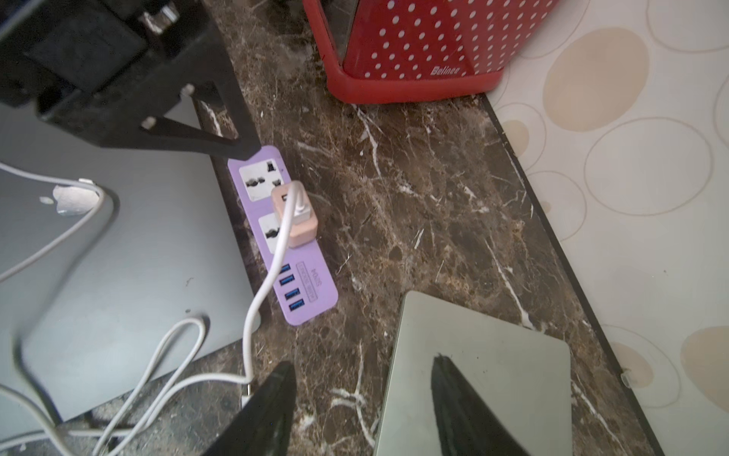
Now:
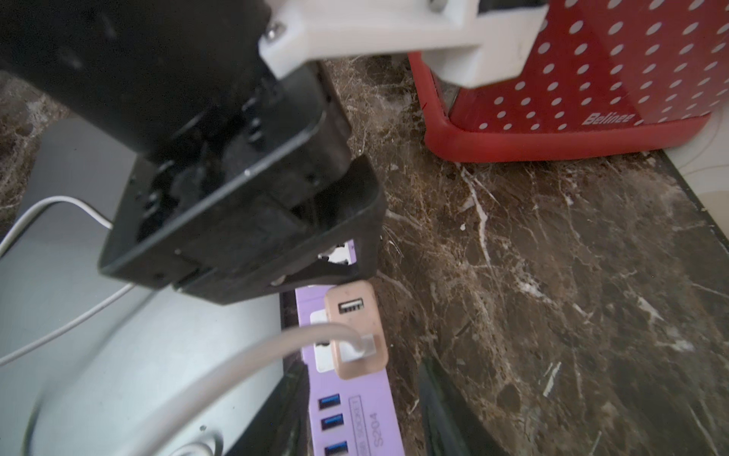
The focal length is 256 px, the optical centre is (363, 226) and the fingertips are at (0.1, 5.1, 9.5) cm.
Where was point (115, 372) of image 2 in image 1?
[90, 292]
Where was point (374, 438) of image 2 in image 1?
[315, 282]
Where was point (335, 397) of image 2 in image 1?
[286, 266]
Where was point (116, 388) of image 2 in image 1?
[96, 302]
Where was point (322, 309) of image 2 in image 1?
[270, 213]
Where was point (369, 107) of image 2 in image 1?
[276, 56]
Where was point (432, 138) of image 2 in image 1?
[332, 84]
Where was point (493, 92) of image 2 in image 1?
[370, 48]
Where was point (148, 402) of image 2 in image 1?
[133, 305]
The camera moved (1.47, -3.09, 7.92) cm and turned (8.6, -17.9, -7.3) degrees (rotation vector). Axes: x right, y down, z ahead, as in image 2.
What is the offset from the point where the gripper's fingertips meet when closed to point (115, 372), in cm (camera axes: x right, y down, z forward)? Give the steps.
Match in image 1: (90, 292)
Lens distortion: small
Without the rotation = (90, 292) rotated by (-8.6, 17.9, 7.3) degrees = (209, 290)
Disparity in x = 209 − 115 = 94 px
Pixels from centre = 209 − 363 = -154 px
Depth = (focal length × move right − pixels from centre × move ahead) ÷ disparity = (256 × 1.47 − (-154) × 7.92) ÷ 94 = (376.32 − (-1219.68)) ÷ 94 = 1596 ÷ 94 = 17.0 cm
Right of the camera ≈ -16.6 cm
Down from the camera ≈ 9.1 cm
From the fingertips = (right, down, depth) − fingertips = (-16.6, 9.1, 17.0) − (0.1, 5.1, 9.5) = (-16.7, 4.0, 7.5) cm
Between the fingers? no
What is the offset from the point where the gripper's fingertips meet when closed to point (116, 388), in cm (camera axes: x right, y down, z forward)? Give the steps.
Match in image 1: (96, 302)
Lens distortion: small
Without the rotation = (96, 302) rotated by (-8.6, 17.9, 7.3) degrees = (211, 299)
Disparity in x = 211 − 116 = 95 px
Pixels from centre = 211 − 363 = -152 px
Depth = (focal length × move right − pixels from centre × move ahead) ÷ disparity = (256 × 1.47 − (-152) × 7.92) ÷ 95 = (376.32 − (-1203.84)) ÷ 95 = 1580.16 ÷ 95 = 16.6 cm
Right of the camera ≈ -16.1 cm
Down from the camera ≈ 9.9 cm
From the fingertips = (right, down, depth) − fingertips = (-16.1, 9.9, 16.6) − (0.1, 5.1, 9.5) = (-16.2, 4.8, 7.1) cm
Between the fingers? no
